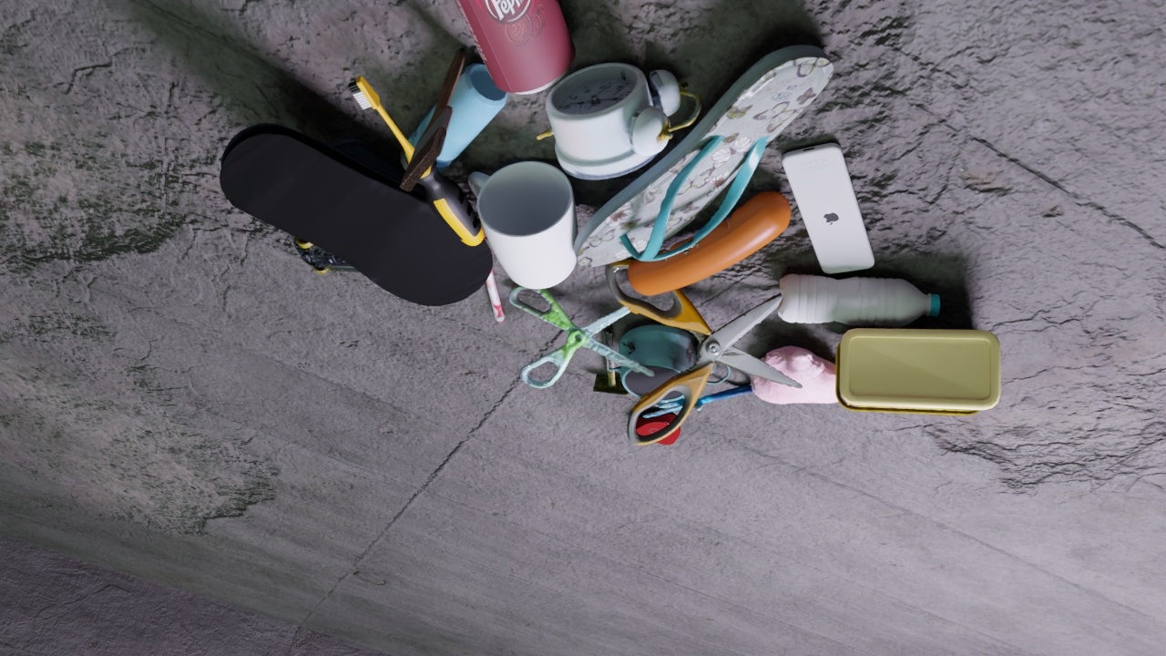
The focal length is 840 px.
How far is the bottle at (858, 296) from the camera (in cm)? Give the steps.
Edges: (781, 297), (939, 304)
Real span across the line of sight ≈ 14.2 cm
Span in pixels = √((939 - 781)² + (304 - 297)²) = 158 px
Distance = focal length × real span / span in pixels = 840 × 14.2 / 158 = 75.5 cm
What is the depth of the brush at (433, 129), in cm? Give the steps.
Edges: (466, 50), (404, 191)
Real span across the line of sight ≈ 10.9 cm
Span in pixels = √((466 - 404)² + (191 - 50)²) = 154 px
Distance = focal length × real span / span in pixels = 840 × 10.9 / 154 = 59.5 cm
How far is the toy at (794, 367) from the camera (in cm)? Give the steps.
Edges: (751, 378), (836, 378)
Real span across the line of sight ≈ 8.7 cm
Span in pixels = 836 - 751 = 85 px
Distance = focal length × real span / span in pixels = 840 × 8.7 / 85 = 86.0 cm
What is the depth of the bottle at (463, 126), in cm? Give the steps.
Edges: (487, 70), (416, 148)
Real span across the line of sight ≈ 8.6 cm
Span in pixels = √((487 - 416)² + (148 - 70)²) = 105 px
Distance = focal length × real span / span in pixels = 840 × 8.6 / 105 = 68.8 cm
